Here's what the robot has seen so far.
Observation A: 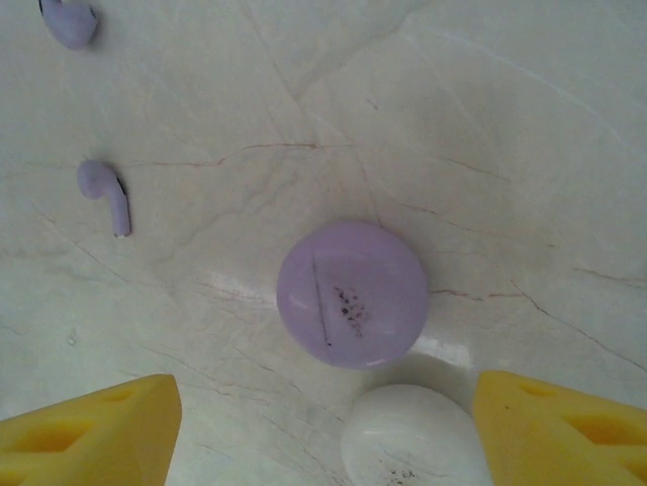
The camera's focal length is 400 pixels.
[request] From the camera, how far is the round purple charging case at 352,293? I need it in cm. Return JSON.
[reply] {"result_cm": 11.9}
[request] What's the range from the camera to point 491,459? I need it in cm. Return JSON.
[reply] {"result_cm": 8.5}
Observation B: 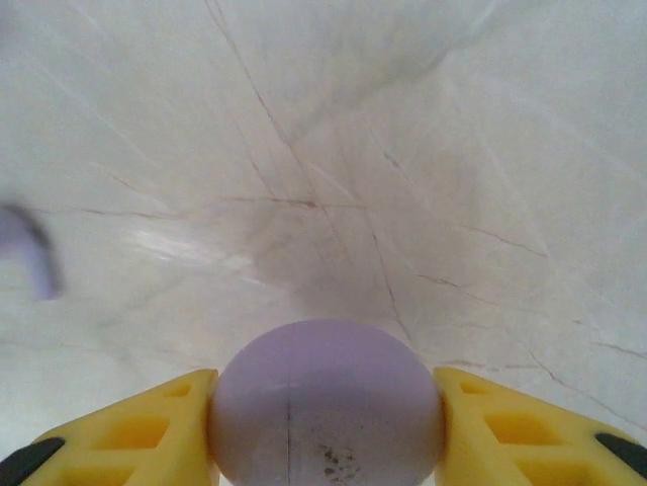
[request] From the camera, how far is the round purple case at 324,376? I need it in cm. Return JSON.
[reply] {"result_cm": 6.9}
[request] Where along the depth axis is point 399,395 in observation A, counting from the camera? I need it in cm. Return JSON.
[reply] {"result_cm": 13.4}
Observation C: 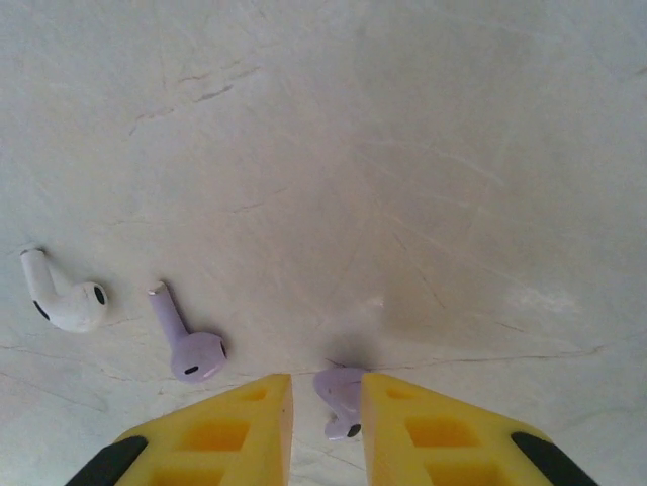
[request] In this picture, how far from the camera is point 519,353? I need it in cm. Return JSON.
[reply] {"result_cm": 9.5}
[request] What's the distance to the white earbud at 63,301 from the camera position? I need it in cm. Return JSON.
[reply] {"result_cm": 12.1}
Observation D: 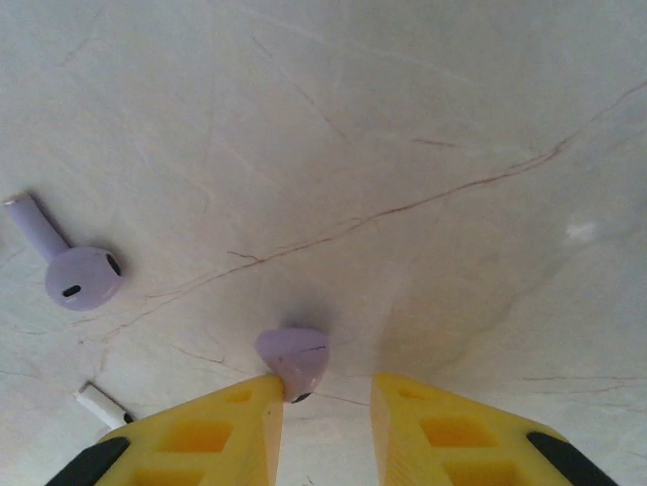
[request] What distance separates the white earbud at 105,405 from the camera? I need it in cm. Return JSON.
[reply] {"result_cm": 13.5}
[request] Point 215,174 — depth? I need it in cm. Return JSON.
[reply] {"result_cm": 8.0}
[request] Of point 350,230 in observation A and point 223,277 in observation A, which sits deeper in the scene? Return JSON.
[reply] {"result": "point 223,277 in observation A"}
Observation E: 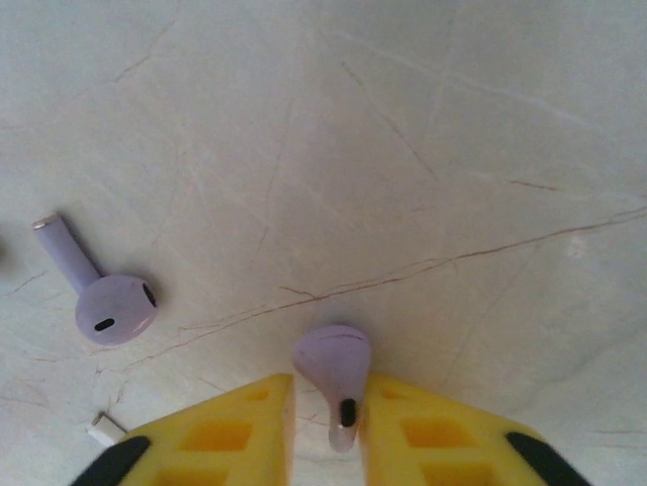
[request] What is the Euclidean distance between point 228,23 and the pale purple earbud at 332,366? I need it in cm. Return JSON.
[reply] {"result_cm": 6.4}
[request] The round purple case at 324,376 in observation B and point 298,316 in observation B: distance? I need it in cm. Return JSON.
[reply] {"result_cm": 5.1}
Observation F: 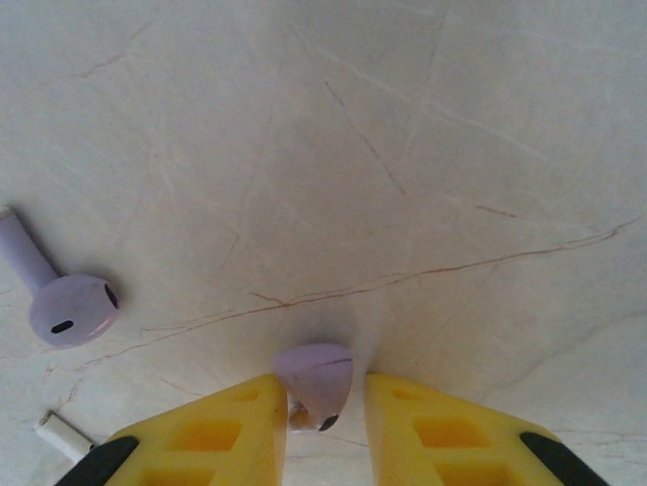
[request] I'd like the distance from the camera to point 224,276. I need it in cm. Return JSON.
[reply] {"result_cm": 8.2}
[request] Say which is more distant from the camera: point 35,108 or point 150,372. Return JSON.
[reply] {"result": "point 150,372"}
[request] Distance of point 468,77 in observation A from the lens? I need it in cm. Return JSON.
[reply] {"result_cm": 11.3}
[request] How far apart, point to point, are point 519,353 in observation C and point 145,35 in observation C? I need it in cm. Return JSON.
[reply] {"result_cm": 11.4}
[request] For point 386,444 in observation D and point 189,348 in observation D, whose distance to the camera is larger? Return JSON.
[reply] {"result": "point 189,348 in observation D"}
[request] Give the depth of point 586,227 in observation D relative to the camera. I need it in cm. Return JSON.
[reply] {"result_cm": 6.7}
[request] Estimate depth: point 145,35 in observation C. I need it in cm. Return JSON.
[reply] {"result_cm": 8.7}
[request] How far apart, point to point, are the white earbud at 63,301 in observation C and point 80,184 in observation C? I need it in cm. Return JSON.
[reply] {"result_cm": 3.7}
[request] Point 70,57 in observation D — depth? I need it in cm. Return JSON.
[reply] {"result_cm": 7.5}
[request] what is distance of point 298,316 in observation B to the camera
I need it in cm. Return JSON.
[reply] {"result_cm": 11.9}
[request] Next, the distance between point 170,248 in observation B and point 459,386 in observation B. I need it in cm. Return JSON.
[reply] {"result_cm": 8.4}
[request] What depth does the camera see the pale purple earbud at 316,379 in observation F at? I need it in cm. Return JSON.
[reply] {"result_cm": 8.4}
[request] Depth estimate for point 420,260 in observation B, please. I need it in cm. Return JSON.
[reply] {"result_cm": 10.7}
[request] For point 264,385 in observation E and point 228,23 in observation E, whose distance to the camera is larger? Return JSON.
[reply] {"result": "point 264,385 in observation E"}
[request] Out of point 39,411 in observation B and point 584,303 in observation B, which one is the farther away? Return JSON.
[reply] {"result": "point 39,411 in observation B"}
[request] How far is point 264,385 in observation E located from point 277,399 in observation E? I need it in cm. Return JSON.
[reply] {"result_cm": 0.7}
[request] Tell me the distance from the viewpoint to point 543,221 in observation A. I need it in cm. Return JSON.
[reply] {"result_cm": 11.7}
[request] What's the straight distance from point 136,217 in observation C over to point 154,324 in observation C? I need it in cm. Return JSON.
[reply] {"result_cm": 3.8}
